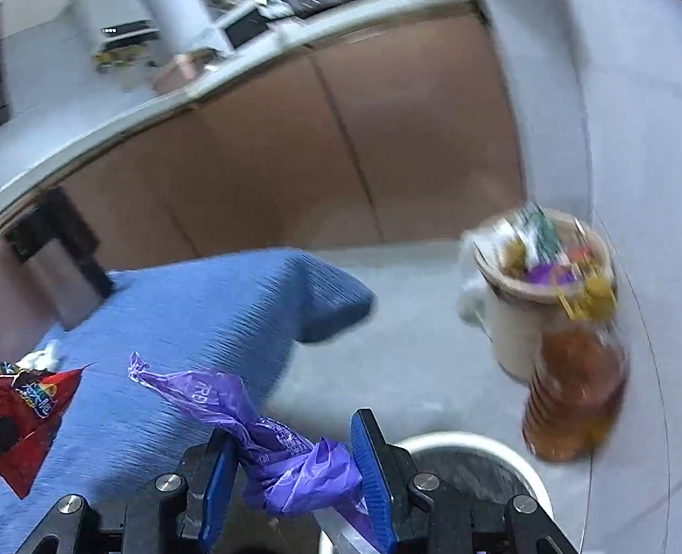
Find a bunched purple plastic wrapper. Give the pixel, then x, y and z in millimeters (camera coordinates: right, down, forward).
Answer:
(286,461), at (-16, 55, 91)

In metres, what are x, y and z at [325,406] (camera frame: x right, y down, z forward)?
(-0.033, 0.305, 0.760)

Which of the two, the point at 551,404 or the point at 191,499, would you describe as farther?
the point at 551,404

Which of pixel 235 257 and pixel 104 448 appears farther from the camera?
pixel 235 257

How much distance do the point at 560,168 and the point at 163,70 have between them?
1506mm

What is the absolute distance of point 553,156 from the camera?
57.6 centimetres

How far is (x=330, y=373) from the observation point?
2.775 feet

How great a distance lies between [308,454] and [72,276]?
604 millimetres

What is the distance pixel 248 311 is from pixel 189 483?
251mm

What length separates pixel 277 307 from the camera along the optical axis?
33.9cm

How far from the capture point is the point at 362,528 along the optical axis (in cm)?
9.5

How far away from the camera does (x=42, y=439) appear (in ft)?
0.403

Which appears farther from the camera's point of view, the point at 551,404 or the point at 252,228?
the point at 252,228

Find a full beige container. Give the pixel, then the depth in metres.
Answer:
[517, 329], 0.554 metres

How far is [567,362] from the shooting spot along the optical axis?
410 mm

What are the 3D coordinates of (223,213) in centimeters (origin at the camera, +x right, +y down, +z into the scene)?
(-38.7, -22.4, 108.9)

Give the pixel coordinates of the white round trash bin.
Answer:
(537,491)

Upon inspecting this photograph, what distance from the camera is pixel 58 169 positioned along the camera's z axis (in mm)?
582

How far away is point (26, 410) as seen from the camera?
0.388 feet

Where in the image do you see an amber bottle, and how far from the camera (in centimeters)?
(573, 395), 38.3 centimeters

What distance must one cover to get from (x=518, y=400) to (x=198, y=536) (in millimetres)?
718
